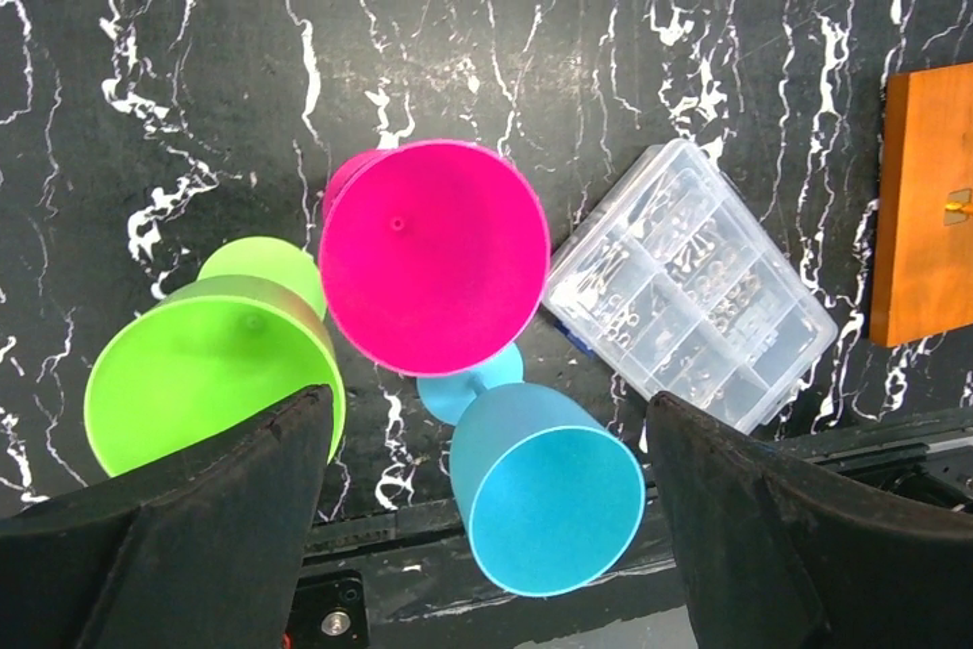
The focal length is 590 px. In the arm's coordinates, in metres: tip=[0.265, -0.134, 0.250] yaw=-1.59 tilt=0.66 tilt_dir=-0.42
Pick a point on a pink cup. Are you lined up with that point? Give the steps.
Pink cup: pixel (437, 235)
Going straight down, the gripper lands at: (419, 308)
Gap right in the image: about 0.018 m
Gap up in the image: about 0.023 m
Image right, in the arm's axes = (cos(yaw), sin(yaw)) = (cos(-1.59), sin(-1.59)) = (-0.019, -1.000)
Image up, in the arm's axes = (-sin(yaw), cos(yaw)) = (1.000, -0.019)
Move = gap right * image right + gap up * image up = 0.018 * (-0.019, -1.000) + 0.023 * (1.000, -0.019) = (0.023, -0.018) m
New position = tip + move = (0.265, -0.134) + (0.023, -0.018) = (0.288, -0.152) m
Length of the move = sqrt(0.023^2 + (-0.018)^2) = 0.029 m
Lined up (within 0.02 m)? 0.029 >= 0.02, so no
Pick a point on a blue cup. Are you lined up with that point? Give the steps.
Blue cup: pixel (547, 487)
Going straight down, the gripper lands at: (419, 308)
Gap right in the image: about 0.066 m
Gap up in the image: about -0.106 m
Image right, in the arm's axes = (cos(yaw), sin(yaw)) = (cos(-1.59), sin(-1.59)) = (-0.019, -1.000)
Image up, in the arm's axes = (-sin(yaw), cos(yaw)) = (1.000, -0.019)
Move = gap right * image right + gap up * image up = 0.066 * (-0.019, -1.000) + (-0.106) * (1.000, -0.019) = (-0.107, -0.064) m
New position = tip + move = (0.265, -0.134) + (-0.107, -0.064) = (0.158, -0.198) m
Length of the move = sqrt((-0.107)^2 + (-0.064)^2) = 0.125 m
Lined up (within 0.02 m)? 0.125 >= 0.02, so no
